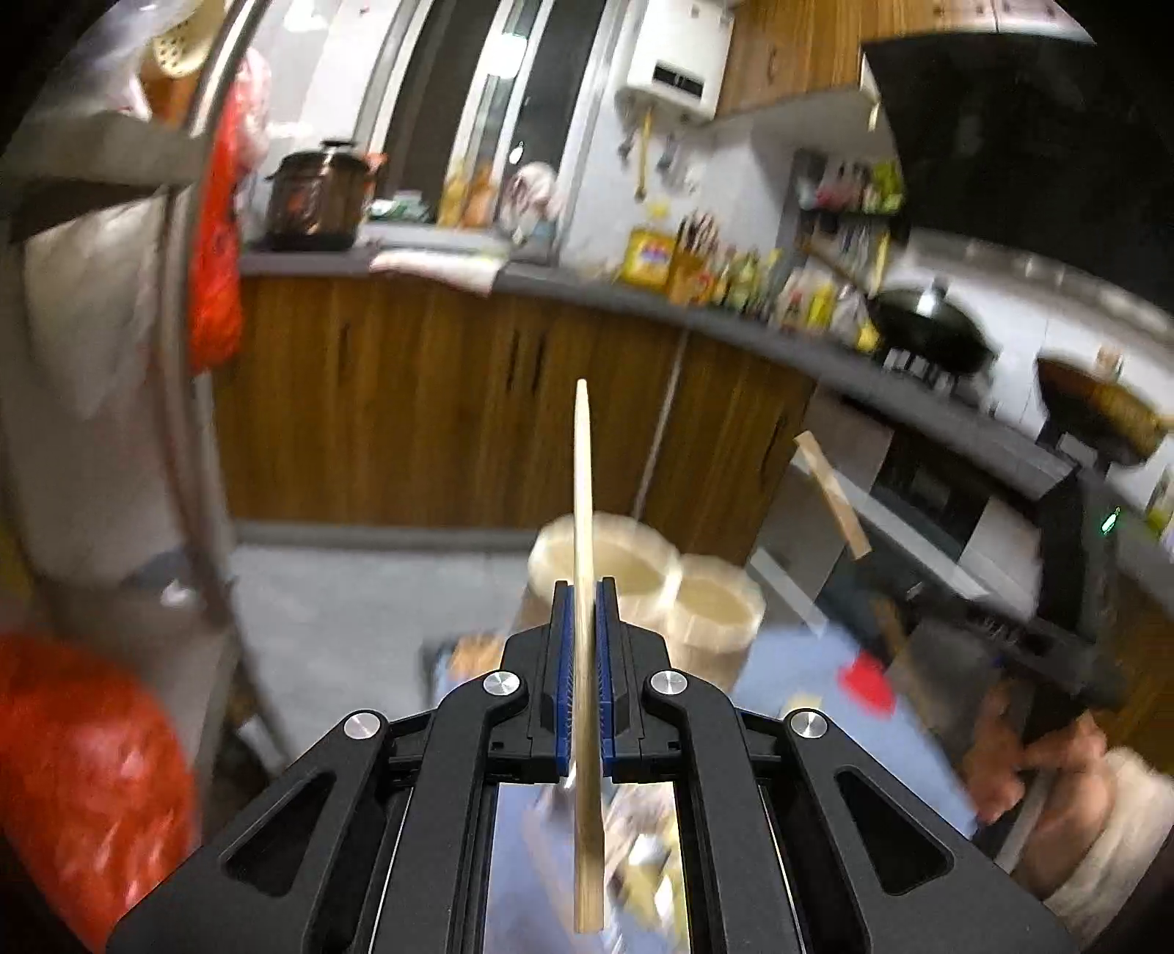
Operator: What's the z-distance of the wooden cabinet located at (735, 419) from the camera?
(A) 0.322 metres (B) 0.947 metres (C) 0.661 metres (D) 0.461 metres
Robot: B
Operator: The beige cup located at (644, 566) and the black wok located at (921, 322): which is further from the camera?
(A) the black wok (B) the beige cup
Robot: A
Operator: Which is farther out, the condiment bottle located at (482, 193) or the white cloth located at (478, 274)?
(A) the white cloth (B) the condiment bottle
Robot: B
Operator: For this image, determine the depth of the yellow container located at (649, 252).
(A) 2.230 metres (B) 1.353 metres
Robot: B
